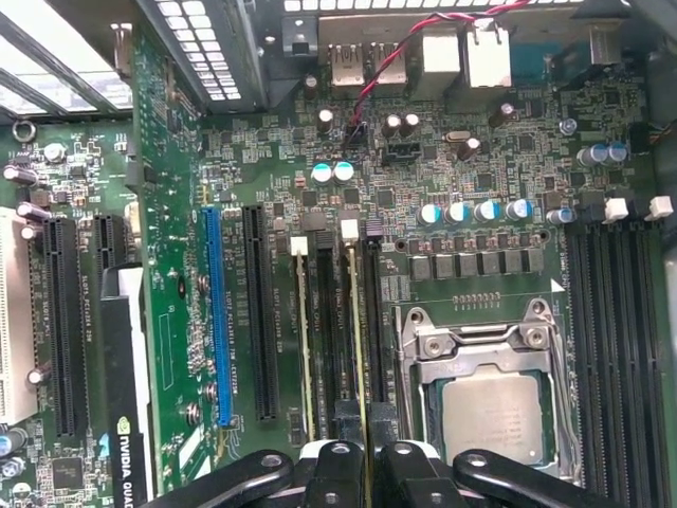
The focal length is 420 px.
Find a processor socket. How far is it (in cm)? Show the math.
Location: (489, 406)
Opposite edges: (442, 415), (541, 415)
Size in the image = 541 - 442 = 99 px
Physical size ≈ 4.4 cm
Depth = focal length · physical size / size in the image = 420 · 4.4 / 99 = 18.7 cm
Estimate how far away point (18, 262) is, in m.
0.169
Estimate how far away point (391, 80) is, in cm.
17.2
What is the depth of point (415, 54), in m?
0.167
